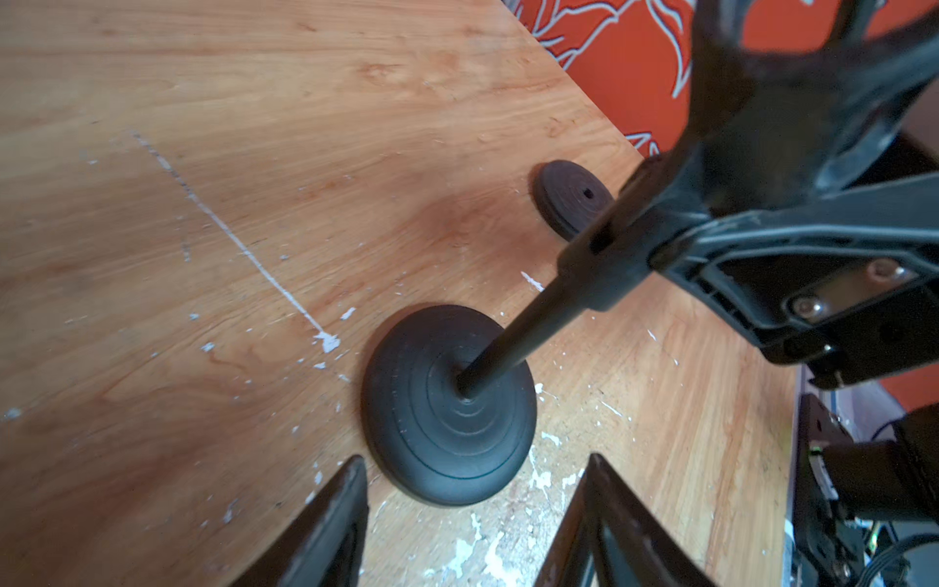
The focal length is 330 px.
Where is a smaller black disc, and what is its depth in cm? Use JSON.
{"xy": [451, 445], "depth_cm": 18.5}
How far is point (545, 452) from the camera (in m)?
0.225
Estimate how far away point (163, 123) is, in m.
0.216
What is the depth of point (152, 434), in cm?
14.8
